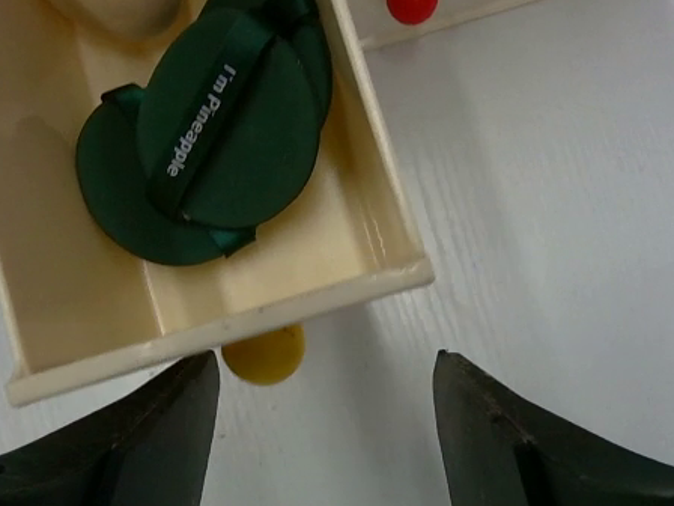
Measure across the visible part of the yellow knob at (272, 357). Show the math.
True size: about 1.9 cm
Edges: (232, 370), (304, 348)
Size in the image = sqrt((304 - 232)^2 + (370 - 348)^2) = 75 px
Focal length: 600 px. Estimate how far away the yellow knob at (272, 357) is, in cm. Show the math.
Depth = focal length * true size / size in the image = 600 * 1.9 / 75 = 15.2 cm
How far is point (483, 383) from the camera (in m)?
0.114
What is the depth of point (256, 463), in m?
0.245
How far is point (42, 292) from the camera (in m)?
0.114
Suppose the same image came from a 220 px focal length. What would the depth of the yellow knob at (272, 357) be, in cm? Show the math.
Depth = focal length * true size / size in the image = 220 * 1.9 / 75 = 5.6 cm
